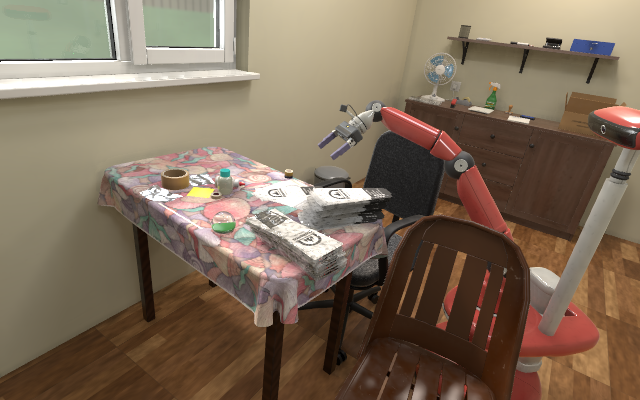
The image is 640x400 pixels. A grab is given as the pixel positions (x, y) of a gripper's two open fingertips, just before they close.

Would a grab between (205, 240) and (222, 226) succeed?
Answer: No

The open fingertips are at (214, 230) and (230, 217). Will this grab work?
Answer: Yes

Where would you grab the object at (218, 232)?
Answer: [[209, 222], [237, 223]]

